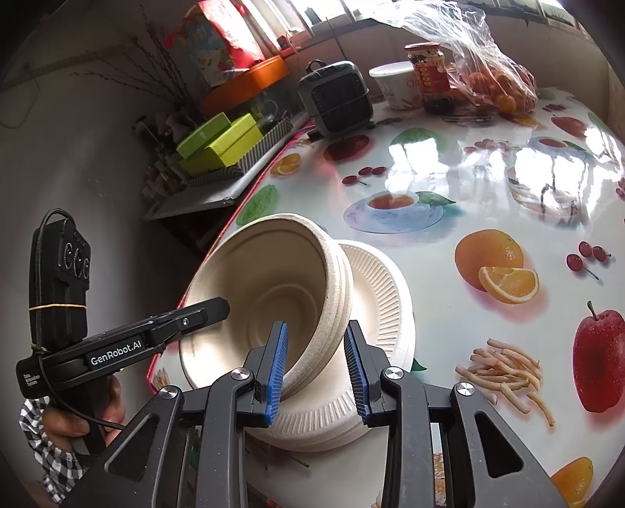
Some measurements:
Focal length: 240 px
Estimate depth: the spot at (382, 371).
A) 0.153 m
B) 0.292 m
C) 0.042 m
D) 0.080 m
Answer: D)
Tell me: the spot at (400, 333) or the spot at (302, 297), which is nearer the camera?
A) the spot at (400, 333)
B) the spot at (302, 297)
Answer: A)
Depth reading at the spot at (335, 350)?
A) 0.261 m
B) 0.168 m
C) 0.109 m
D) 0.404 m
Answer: C)
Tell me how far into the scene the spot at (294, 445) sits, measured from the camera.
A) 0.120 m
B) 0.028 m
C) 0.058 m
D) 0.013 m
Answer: A)
